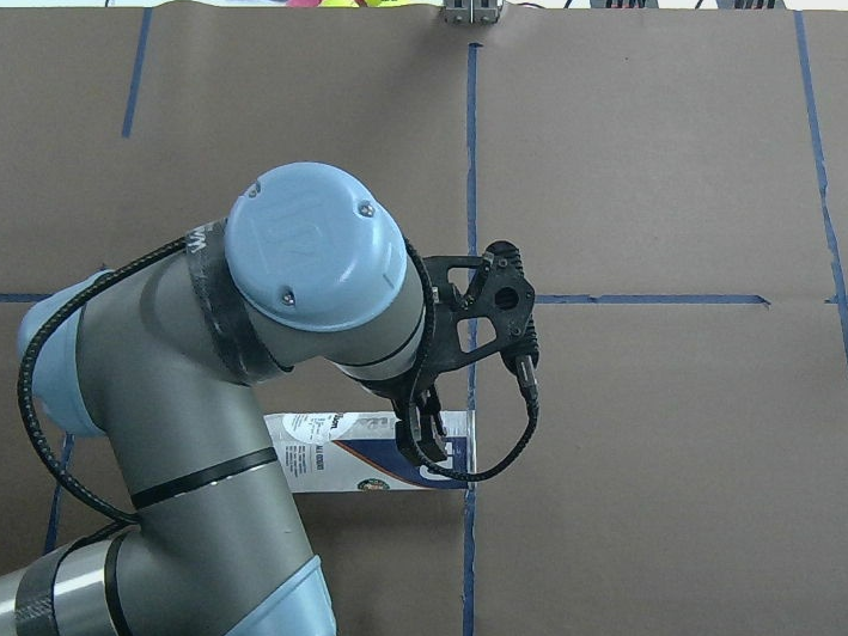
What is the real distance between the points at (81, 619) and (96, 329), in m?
0.141
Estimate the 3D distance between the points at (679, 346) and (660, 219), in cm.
15.4
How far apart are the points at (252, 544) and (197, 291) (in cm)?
12.5
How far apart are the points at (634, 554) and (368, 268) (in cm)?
50.8
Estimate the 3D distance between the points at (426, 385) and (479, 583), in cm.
29.1
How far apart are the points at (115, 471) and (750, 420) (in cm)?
63.8
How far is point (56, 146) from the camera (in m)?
0.967
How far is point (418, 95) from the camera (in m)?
0.990
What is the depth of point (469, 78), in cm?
100.4
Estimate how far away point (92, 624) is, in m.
0.405
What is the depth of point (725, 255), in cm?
92.4
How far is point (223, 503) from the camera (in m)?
0.403
